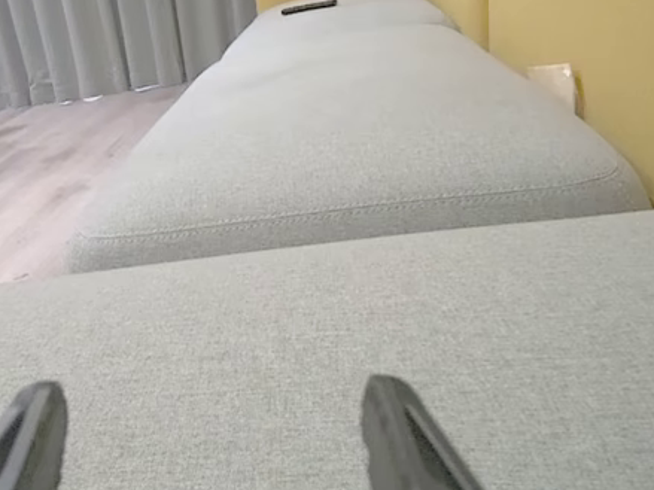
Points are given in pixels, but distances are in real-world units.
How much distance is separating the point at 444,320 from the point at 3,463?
29.1 cm

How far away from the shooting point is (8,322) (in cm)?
41.0

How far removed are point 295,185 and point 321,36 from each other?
0.893 m

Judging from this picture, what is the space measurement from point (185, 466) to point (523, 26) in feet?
3.886

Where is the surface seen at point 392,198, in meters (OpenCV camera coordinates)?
(0.057, -0.040, 0.697)

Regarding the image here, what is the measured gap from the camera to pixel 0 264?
166.5 centimetres

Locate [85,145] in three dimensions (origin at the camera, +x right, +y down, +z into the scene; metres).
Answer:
(-0.930, -0.391, 2.800)

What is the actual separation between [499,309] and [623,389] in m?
0.081

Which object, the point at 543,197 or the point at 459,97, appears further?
the point at 459,97

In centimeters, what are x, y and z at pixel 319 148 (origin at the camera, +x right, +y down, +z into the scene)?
(-1.0, -9.7, 77.7)

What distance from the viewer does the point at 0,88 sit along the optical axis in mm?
3963

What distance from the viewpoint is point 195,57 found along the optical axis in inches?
154.07

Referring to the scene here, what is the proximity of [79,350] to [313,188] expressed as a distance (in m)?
0.381

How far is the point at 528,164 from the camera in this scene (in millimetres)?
715

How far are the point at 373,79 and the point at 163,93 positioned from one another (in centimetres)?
287.8

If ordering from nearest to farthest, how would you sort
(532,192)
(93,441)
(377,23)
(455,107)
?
(93,441) → (532,192) → (455,107) → (377,23)

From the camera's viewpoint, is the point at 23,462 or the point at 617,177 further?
the point at 617,177

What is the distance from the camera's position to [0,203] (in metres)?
2.191

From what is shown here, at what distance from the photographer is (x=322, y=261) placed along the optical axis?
0.462 metres

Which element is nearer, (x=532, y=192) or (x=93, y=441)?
(x=93, y=441)

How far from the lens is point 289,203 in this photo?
0.700 meters

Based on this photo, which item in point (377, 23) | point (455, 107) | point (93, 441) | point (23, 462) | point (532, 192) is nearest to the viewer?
point (23, 462)

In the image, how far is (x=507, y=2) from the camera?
1.463 metres
